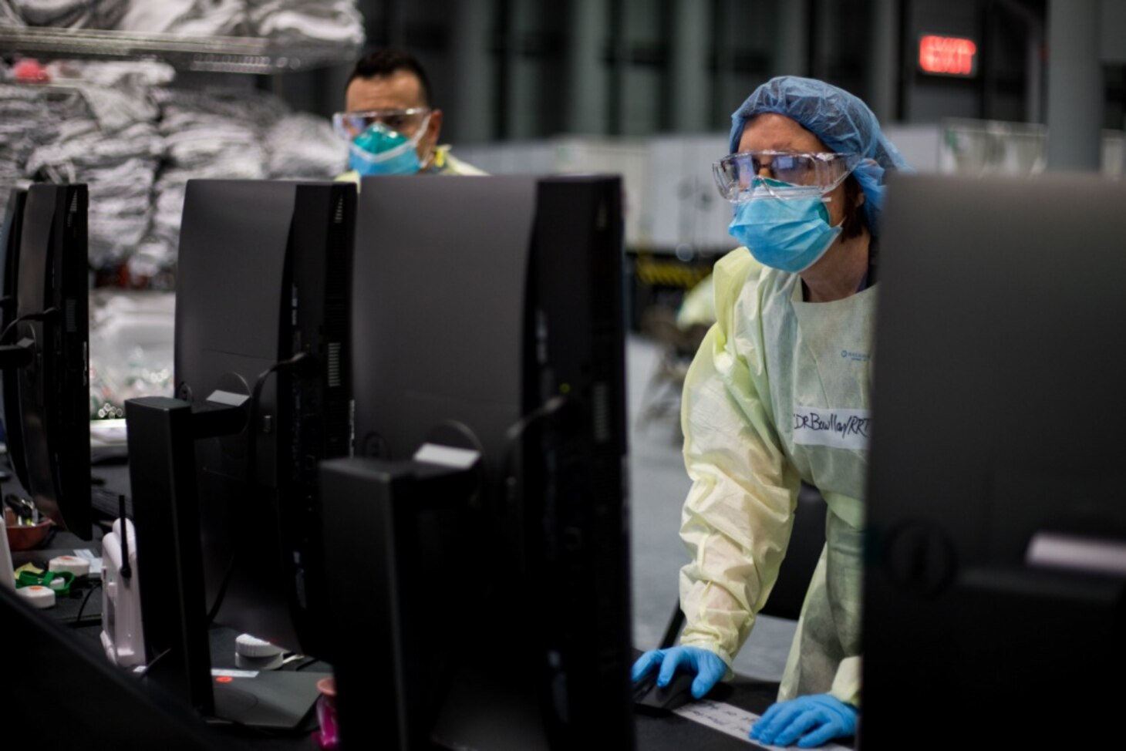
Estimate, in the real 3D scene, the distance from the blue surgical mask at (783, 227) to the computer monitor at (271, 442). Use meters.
0.601 m
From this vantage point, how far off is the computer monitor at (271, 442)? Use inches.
68.1 in
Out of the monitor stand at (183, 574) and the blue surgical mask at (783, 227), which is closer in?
The monitor stand
